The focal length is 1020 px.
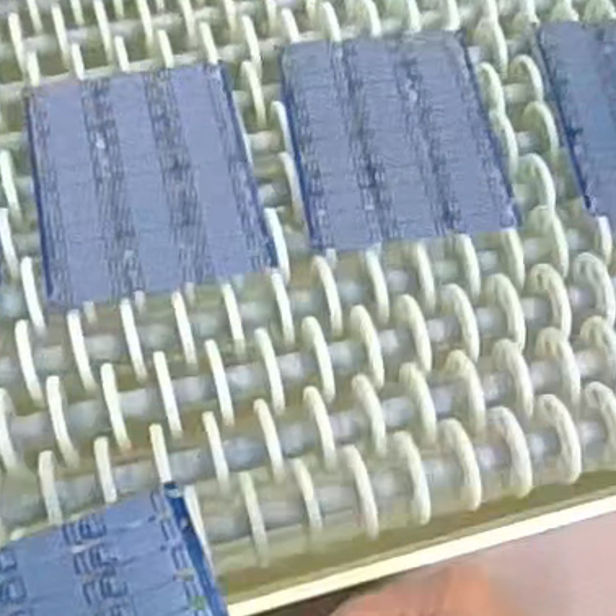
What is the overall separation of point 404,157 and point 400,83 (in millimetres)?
54

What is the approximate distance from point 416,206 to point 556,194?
0.081 meters

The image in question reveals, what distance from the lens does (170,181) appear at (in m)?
0.528

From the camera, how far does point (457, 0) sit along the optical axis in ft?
2.056

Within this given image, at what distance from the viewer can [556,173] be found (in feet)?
1.796

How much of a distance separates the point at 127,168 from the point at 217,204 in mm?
52

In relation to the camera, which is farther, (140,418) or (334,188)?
(334,188)

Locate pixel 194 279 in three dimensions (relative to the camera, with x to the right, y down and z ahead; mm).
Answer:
(-54, -14, 502)

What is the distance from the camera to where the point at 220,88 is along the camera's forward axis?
560 mm

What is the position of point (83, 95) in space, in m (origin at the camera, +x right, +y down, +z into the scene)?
(-0.119, -0.113, 0.564)

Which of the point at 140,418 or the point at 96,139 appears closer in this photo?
the point at 140,418

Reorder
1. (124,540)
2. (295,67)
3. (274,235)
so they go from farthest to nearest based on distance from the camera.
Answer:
(295,67) → (274,235) → (124,540)

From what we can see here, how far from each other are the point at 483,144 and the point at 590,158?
58mm

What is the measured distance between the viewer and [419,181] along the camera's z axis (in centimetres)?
53.0

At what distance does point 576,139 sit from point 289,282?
179 millimetres

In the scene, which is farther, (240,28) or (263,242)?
(240,28)

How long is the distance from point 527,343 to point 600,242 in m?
0.073

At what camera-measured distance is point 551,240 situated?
0.535 metres

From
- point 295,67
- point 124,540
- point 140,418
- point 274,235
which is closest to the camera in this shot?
point 124,540

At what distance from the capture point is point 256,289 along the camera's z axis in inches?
20.63

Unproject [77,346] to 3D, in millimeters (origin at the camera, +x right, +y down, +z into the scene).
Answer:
(-107, 18, 485)

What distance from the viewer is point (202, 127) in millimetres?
547

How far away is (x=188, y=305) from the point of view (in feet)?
1.631
